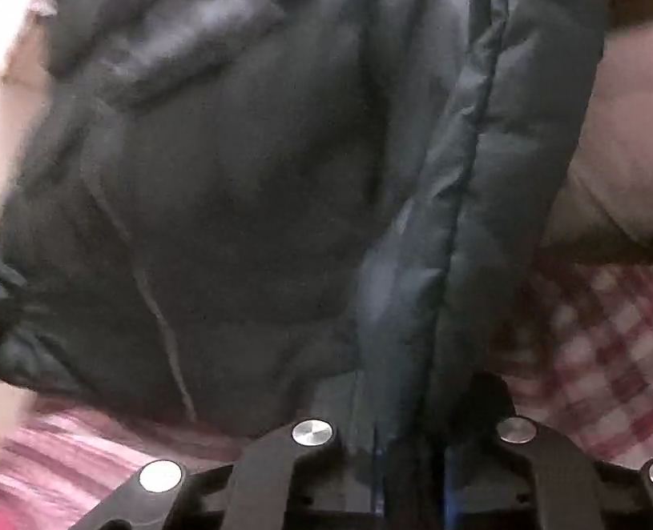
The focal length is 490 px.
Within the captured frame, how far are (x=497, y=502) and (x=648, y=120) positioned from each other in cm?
12.7

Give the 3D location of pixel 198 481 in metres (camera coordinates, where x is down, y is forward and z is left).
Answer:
(0.039, 0.081, 0.024)

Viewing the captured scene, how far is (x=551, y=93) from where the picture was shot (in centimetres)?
7.8

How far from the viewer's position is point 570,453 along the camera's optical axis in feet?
0.24

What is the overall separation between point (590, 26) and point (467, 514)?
0.09m

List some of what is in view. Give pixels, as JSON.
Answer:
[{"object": "jacket", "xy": [251, 93]}]

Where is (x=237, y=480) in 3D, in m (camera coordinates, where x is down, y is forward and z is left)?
(0.036, 0.077, 0.016)

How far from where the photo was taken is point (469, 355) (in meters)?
0.08

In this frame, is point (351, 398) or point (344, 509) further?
point (351, 398)

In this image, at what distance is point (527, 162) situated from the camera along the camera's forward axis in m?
0.08

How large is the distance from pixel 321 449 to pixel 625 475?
0.05 metres

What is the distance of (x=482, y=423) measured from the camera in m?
0.09

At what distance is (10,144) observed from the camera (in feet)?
5.31

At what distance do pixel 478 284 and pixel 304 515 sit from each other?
0.160 ft

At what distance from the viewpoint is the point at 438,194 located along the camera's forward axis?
0.267 feet

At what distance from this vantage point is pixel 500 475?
0.08m
